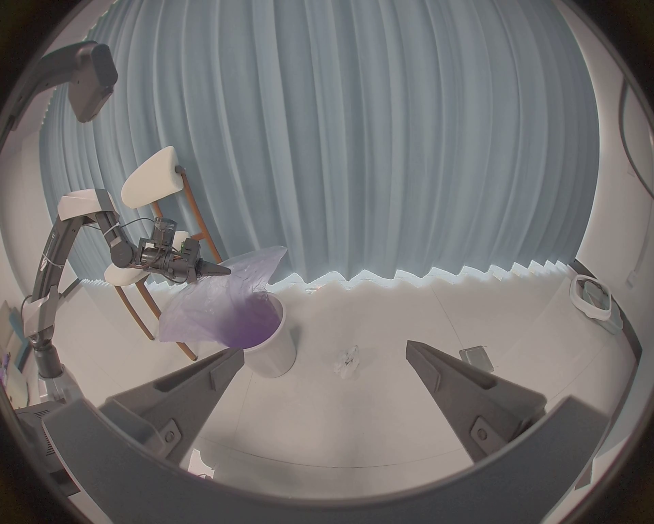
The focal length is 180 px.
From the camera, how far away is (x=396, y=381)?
19.08 inches

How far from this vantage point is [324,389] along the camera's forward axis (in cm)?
49.3

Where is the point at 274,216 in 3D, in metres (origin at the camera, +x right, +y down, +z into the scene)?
(-0.240, -0.210, 0.785)

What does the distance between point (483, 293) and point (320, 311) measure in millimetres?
850

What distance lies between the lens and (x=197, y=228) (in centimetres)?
72.5

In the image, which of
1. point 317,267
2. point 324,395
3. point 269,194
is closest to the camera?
point 324,395

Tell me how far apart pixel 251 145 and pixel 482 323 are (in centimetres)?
122.2

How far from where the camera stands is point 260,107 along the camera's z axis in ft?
1.722

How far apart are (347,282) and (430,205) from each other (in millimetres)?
551

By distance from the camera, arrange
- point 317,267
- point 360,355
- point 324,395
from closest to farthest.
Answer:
point 324,395
point 360,355
point 317,267

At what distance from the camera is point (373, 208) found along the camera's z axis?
0.703 metres

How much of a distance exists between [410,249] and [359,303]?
36.0 cm

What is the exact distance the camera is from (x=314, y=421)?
15.50 inches

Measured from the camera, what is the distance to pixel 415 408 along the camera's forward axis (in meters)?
0.399

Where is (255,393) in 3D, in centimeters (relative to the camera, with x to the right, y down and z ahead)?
(-23.4, 43.4, 47.8)

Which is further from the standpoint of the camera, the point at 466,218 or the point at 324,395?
the point at 466,218

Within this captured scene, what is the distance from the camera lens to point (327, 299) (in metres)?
0.849

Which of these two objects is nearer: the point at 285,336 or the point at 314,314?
the point at 285,336

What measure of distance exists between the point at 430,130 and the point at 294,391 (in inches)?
40.59

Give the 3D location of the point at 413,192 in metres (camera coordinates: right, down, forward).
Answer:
(0.356, -0.285, 0.652)

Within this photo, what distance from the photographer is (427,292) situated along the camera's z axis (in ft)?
2.622

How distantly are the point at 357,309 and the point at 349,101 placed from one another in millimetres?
835

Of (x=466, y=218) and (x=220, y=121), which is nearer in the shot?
(x=220, y=121)
